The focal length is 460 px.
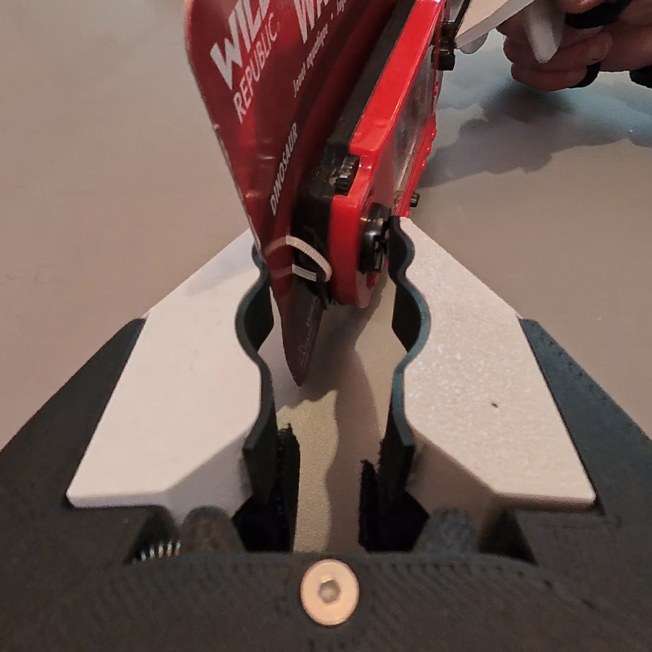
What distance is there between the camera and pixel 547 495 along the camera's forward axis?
0.214 feet

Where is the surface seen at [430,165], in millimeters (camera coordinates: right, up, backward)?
(60, 94, -256)

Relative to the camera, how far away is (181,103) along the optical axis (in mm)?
250

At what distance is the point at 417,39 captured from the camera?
15.4cm

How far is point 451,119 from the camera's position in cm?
27.6

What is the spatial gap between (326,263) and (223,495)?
2.96 inches

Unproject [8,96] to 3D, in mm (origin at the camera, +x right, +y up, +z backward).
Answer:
(-169, 123, -235)

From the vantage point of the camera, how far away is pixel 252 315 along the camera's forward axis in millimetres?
100

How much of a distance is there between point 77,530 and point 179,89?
0.259 metres

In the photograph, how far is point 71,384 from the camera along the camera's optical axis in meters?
0.081

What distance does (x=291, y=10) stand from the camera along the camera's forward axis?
0.098 meters

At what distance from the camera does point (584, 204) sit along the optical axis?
0.846ft

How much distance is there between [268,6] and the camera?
0.293ft

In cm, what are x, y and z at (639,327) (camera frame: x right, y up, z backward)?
(15.3, 0.1, -22.5)
